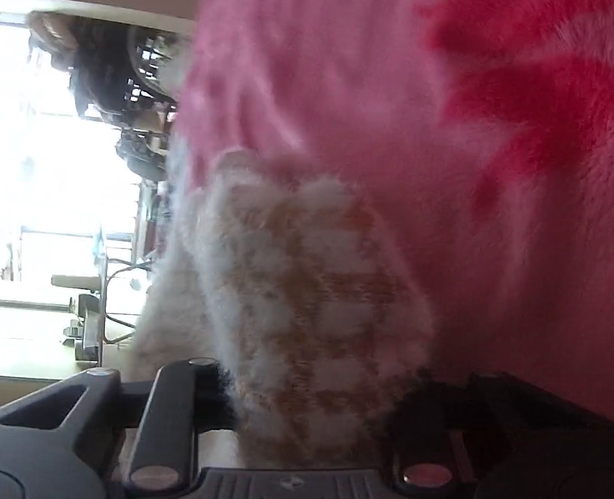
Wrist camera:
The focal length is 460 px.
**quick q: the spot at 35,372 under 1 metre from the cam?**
no

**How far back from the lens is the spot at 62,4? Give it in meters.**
1.138 metres

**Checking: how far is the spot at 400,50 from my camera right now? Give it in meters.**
0.153 metres

